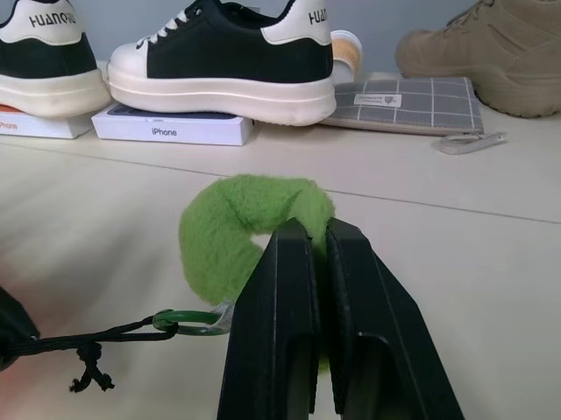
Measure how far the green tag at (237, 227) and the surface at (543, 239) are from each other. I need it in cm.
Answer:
Roughly 22.8 cm
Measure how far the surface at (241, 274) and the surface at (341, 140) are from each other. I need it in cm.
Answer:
Roughly 29.5 cm
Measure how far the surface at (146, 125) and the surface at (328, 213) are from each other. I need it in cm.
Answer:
Roughly 33.2 cm
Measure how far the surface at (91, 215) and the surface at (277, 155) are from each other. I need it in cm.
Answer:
Roughly 17.4 cm
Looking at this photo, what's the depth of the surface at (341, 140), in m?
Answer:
Roughly 0.364 m
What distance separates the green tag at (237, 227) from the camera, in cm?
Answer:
Roughly 10.2 cm
